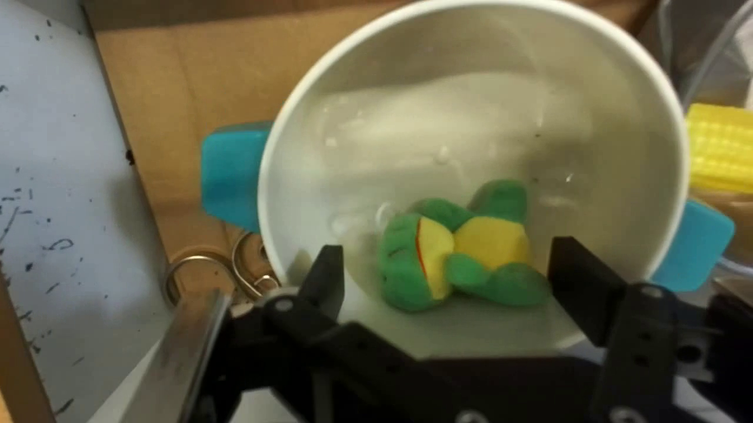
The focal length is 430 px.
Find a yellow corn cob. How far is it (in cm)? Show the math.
Position in the image: (720, 125)
Edge pixels: (719, 106), (719, 189)
Size in the image = 189 - 106 = 83 px
Physical size ≈ 3.0 cm
Depth = focal length * physical size / size in the image = 430 * 3.0 / 83 = 15.5 cm
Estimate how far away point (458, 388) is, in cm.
7.5
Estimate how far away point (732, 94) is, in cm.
16.3
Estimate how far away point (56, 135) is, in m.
0.148
